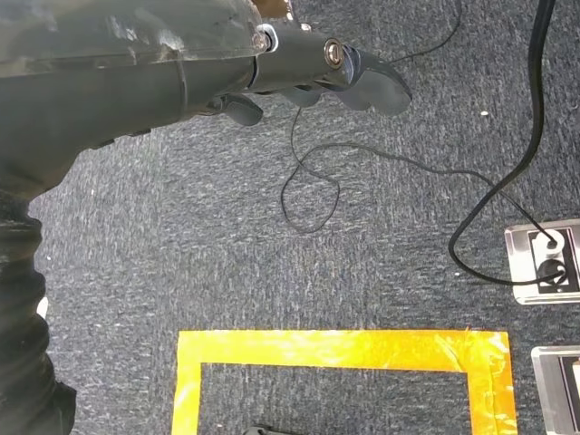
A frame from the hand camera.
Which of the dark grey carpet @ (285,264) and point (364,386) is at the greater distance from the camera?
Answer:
dark grey carpet @ (285,264)
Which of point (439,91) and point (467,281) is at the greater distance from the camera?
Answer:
point (439,91)
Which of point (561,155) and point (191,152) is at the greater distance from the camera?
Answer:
point (191,152)
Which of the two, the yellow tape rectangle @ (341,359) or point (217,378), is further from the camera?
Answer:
point (217,378)
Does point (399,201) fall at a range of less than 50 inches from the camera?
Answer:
Yes
